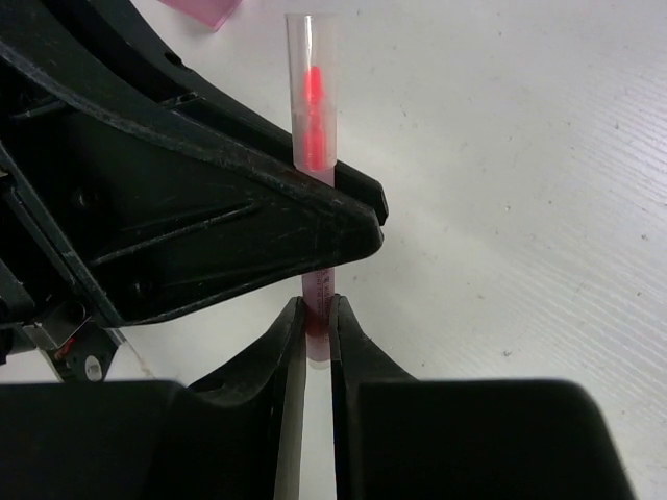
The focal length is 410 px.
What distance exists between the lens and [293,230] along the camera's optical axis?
0.383 feet

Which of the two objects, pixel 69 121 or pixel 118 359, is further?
pixel 118 359

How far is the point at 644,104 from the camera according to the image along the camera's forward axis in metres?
0.20

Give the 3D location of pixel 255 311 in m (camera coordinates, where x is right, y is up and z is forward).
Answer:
(-0.064, -0.047, 0.331)

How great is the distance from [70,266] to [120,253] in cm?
1.4

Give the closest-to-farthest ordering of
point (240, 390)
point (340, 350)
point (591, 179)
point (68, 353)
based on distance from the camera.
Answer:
point (240, 390) < point (340, 350) < point (591, 179) < point (68, 353)

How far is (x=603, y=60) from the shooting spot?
0.673 feet

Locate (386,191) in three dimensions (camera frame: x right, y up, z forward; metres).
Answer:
(0.033, 0.040, 0.269)

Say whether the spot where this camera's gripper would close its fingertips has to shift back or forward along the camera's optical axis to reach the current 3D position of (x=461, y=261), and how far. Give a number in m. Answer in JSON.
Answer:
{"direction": "forward", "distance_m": 0.096}

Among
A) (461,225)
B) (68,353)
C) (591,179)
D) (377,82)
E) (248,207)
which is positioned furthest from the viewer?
(68,353)

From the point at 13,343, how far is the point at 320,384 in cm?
47.4

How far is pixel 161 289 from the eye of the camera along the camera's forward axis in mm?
126

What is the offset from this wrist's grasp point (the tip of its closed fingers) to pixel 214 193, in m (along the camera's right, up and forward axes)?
(-0.028, 0.035, -0.037)

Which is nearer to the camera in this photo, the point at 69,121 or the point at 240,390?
the point at 240,390

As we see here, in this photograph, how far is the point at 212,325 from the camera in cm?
35.8

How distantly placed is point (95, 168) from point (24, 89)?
0.02 metres

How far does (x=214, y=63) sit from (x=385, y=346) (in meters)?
0.27

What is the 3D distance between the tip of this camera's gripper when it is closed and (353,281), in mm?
135

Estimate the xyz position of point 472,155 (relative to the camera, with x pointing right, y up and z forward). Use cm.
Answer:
(8.0, 5.7, 24.0)

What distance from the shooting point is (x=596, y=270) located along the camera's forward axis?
0.21 m

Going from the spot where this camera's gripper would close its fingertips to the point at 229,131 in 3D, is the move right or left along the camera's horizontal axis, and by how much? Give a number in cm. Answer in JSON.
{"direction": "left", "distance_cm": 2.8}

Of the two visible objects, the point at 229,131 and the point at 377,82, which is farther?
the point at 377,82

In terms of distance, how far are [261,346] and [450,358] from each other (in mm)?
181

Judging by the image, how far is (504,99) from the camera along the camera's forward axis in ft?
0.75

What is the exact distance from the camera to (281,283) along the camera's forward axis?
31.8cm

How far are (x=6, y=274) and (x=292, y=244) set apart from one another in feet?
0.26

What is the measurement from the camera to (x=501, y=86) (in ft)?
0.76
